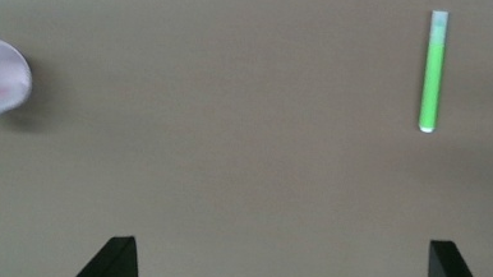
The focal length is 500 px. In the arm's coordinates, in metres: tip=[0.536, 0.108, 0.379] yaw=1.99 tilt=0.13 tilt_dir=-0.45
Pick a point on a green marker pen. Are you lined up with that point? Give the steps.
Green marker pen: at (429, 100)
Spot straight below the gripper: (342, 56)
Offset right in the picture: about 0.095 m
Offset up in the picture: about -0.045 m
Picture right, in the arm's axes = (cos(yaw), sin(yaw)) = (cos(1.99), sin(1.99)) = (-0.407, 0.913)
Picture up, in the arm's axes = (-sin(yaw), cos(yaw)) = (-0.913, -0.407)
Move = offset right * picture right + offset up * picture up = 0.095 * (-0.407, 0.913) + (-0.045) * (-0.913, -0.407) = (0.002, 0.105) m
Target = tip + move = (0.536, 0.108) + (0.002, 0.105) = (0.538, 0.213) m
Length of the move = sqrt(0.002^2 + 0.105^2) = 0.105 m
Lined up (within 0.02 m)? 0.105 >= 0.02, so no
